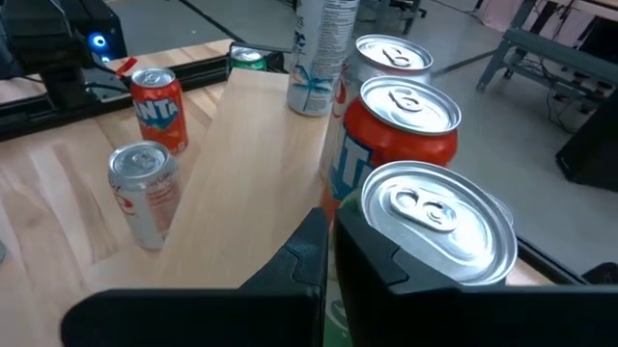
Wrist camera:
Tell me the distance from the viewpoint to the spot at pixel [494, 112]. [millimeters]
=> 2495
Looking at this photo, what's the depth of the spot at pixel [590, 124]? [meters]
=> 1.919
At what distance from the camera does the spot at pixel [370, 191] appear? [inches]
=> 4.8
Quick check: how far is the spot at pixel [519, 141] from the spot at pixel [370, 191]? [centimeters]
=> 260.5
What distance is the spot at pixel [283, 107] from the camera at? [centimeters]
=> 36.7
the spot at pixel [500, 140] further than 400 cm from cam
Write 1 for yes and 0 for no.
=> 0
